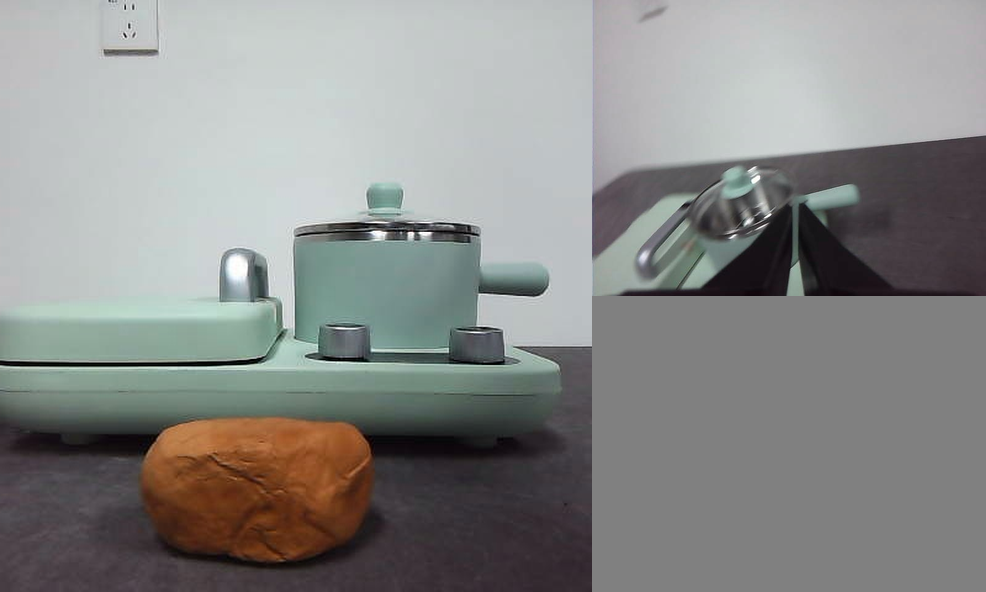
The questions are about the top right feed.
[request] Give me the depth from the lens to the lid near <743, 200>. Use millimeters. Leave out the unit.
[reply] 389
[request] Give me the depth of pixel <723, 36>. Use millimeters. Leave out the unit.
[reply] 743
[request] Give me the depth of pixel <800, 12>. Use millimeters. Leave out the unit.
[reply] 661
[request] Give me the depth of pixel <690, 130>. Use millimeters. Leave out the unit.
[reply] 919
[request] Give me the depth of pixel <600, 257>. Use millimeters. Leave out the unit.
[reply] 447
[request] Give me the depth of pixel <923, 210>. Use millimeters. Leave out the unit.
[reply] 490
